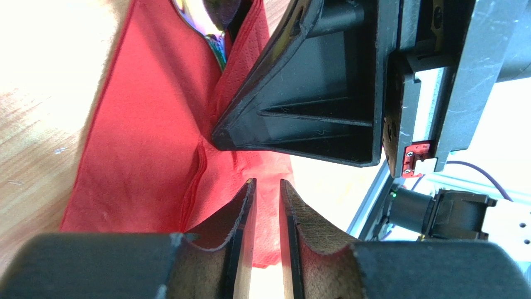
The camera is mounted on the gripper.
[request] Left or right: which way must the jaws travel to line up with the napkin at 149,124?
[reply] Left
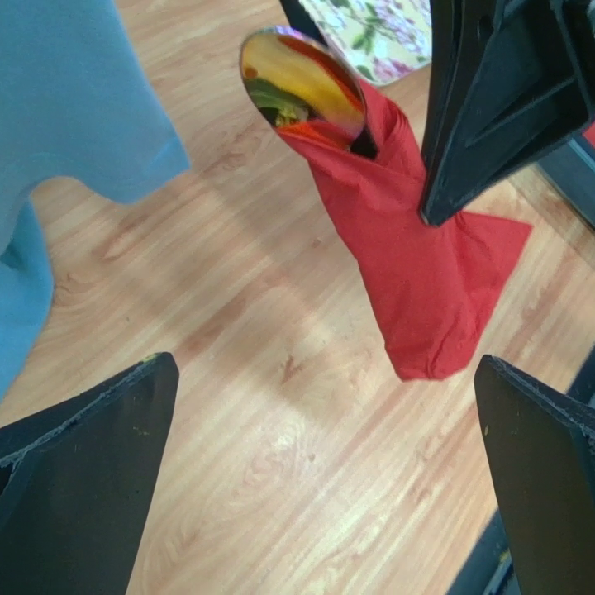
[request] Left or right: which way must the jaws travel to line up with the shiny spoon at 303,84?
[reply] Left
